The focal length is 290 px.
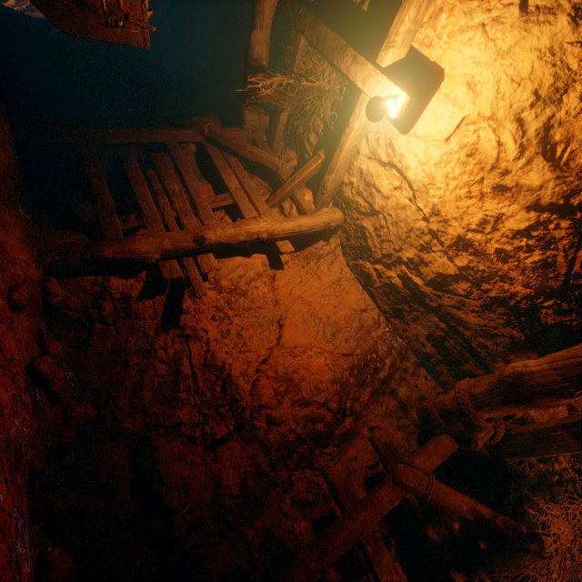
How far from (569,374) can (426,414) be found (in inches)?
66.8

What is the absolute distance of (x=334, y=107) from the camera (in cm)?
481

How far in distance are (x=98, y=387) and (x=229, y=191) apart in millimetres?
3523

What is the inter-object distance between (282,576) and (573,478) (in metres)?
3.36

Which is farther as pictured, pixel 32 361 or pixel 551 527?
pixel 551 527

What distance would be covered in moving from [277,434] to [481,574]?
7.92 feet

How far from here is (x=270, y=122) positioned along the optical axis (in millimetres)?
5914

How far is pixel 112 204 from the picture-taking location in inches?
162

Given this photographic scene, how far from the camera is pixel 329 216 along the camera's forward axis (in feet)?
16.5

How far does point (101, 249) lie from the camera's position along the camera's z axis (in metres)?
3.33

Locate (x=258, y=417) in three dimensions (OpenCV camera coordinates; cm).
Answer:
(-38, 150, 345)

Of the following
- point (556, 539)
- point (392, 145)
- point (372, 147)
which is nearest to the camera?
point (556, 539)

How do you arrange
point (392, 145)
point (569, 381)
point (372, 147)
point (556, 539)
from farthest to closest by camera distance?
point (372, 147) → point (392, 145) → point (556, 539) → point (569, 381)

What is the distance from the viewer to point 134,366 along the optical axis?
3.56m

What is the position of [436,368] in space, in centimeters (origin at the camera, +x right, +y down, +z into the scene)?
(221, 118, 440)

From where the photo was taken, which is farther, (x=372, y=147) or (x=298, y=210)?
(x=298, y=210)

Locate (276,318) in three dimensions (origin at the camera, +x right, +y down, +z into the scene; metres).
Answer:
(-0.22, 0.43, 4.50)

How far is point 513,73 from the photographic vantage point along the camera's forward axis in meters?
2.82

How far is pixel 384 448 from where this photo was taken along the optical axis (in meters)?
3.33

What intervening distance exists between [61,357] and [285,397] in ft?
7.87

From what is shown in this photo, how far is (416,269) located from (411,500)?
110 inches

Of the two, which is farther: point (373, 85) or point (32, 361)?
point (373, 85)

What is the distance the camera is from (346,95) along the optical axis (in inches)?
179
